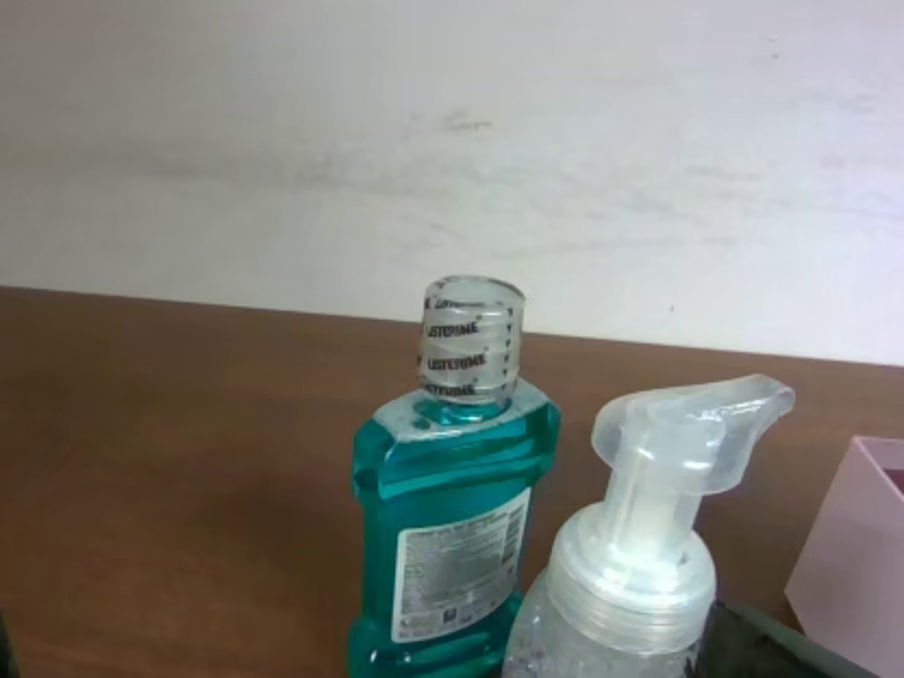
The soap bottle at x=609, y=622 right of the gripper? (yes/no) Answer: Yes
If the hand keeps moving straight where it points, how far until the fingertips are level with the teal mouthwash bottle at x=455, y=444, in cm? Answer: 12.5cm
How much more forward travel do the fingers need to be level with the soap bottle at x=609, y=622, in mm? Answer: 60mm
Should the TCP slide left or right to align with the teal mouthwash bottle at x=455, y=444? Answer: Right
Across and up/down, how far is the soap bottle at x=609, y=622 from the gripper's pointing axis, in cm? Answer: 6.1cm right / 5.5cm down
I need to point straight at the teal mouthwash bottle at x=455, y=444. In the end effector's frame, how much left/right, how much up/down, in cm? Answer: 3.0cm right / 4.2cm down
